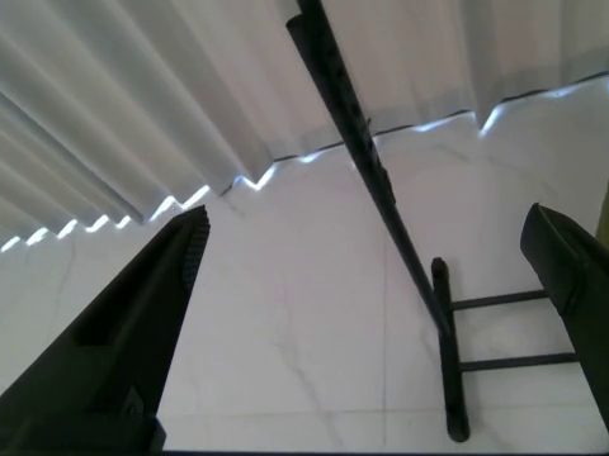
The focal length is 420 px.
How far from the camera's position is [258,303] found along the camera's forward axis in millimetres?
1197

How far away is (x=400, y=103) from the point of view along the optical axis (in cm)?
130.1

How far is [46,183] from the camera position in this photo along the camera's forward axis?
1689mm

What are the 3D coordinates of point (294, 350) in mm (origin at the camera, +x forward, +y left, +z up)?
(1047, 22, -310)

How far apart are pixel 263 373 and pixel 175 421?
0.255m

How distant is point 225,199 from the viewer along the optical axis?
1576 mm

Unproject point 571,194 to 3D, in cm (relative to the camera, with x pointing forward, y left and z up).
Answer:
(97.5, -66.3, 8.4)

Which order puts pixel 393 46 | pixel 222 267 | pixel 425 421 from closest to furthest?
1. pixel 425 421
2. pixel 393 46
3. pixel 222 267

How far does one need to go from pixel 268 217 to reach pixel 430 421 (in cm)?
83.0

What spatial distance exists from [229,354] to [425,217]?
2.153 ft

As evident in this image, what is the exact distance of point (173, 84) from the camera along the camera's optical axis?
128.3 centimetres

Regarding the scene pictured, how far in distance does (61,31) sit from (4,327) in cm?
116.9

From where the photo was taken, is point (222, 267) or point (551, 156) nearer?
point (551, 156)

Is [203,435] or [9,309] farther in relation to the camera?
[9,309]

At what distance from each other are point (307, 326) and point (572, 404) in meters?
0.604

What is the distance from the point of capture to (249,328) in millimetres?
1154

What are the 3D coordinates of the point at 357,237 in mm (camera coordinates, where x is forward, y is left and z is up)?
(1191, -155, -28)

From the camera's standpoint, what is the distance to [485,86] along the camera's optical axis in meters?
1.165

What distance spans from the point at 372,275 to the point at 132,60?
0.934 m

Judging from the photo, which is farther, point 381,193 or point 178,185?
point 178,185

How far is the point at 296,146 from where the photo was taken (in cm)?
149.7

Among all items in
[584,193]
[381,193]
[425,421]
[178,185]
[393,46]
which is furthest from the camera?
[178,185]

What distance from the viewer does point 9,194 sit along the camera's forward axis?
1.770m
